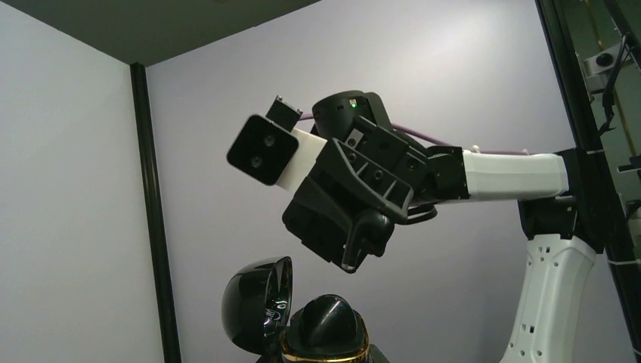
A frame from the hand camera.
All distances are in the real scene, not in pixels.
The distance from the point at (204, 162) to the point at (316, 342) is 34.4 in.
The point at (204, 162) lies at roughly 34.6 in from the camera.
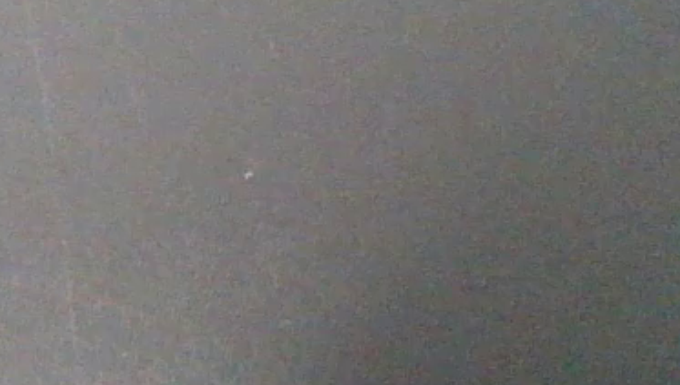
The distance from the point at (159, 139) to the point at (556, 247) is 2.9 in.
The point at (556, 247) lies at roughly 4.7 in from the camera.
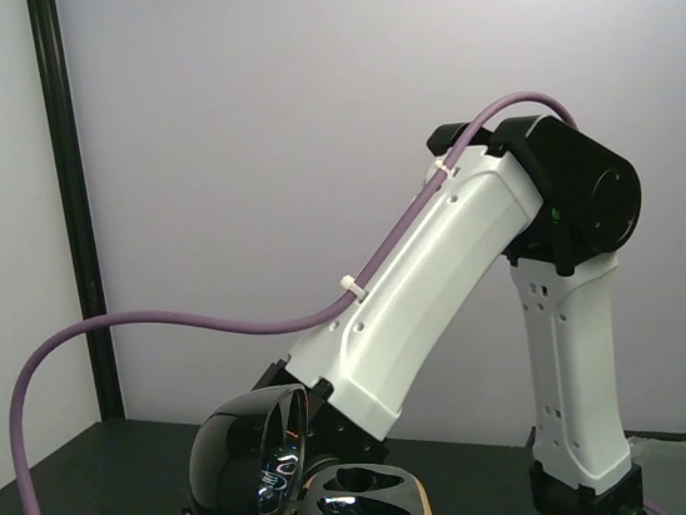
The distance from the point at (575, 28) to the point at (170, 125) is 23.6 in.
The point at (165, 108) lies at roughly 33.8 in from the camera.
